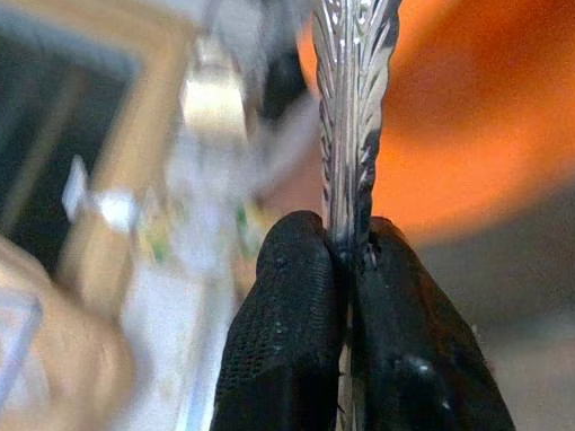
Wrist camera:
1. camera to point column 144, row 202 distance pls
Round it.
approximately 39 centimeters
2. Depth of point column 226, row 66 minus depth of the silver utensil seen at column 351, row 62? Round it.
approximately 37 centimeters
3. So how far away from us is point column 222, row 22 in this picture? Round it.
approximately 68 centimeters
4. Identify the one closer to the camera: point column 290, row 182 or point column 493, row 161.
point column 493, row 161
